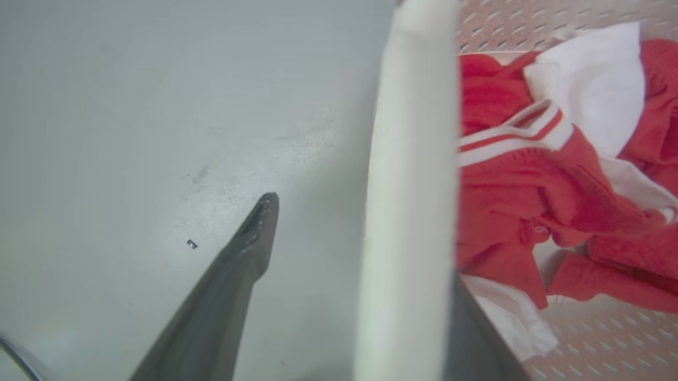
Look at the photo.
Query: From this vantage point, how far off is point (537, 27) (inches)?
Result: Around 7.3 inches.
